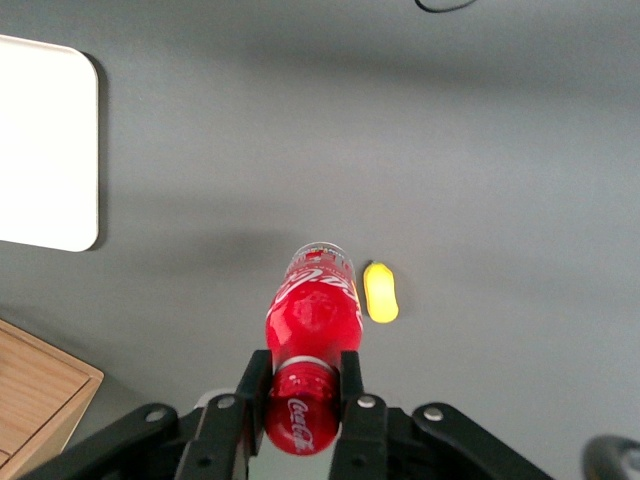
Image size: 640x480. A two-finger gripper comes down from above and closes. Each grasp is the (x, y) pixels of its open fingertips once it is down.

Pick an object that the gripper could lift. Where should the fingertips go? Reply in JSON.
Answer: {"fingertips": [[357, 292], [399, 285]]}

